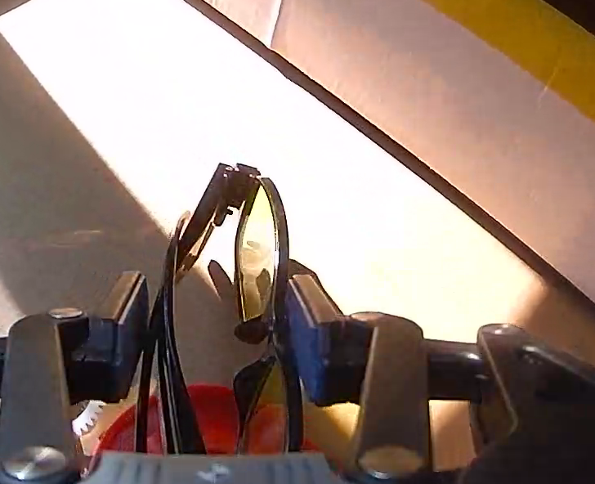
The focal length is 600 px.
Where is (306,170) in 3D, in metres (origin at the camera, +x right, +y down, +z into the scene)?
(0.004, -0.029, 0.245)

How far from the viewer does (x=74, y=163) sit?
234 millimetres

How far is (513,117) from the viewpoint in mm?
202

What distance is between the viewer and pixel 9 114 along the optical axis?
0.242m

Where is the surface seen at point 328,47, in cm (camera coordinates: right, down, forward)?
(1.4, -8.0, 24.4)

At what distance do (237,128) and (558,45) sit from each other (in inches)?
5.31

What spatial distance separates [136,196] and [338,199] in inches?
3.12

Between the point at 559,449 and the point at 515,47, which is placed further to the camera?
the point at 515,47

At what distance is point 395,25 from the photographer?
214 mm

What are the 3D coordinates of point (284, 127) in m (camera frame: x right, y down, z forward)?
(-0.005, -0.048, 0.254)

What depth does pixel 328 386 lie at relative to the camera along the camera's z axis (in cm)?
10.0

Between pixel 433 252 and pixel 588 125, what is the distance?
0.255 feet

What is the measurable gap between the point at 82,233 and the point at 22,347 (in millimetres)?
144

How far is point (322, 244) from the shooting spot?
23.0cm

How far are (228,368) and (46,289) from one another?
0.233ft

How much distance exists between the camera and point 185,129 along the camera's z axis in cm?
24.9

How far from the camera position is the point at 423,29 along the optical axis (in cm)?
20.7

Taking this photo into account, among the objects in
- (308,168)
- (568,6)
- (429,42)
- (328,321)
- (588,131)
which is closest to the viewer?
(328,321)

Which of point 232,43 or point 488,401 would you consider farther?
point 232,43

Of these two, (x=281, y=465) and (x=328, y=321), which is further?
(x=328, y=321)

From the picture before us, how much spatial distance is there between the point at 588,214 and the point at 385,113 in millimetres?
92

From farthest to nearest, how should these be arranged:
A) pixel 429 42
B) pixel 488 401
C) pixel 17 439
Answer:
pixel 429 42 → pixel 488 401 → pixel 17 439

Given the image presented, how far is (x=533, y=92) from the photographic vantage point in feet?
0.625
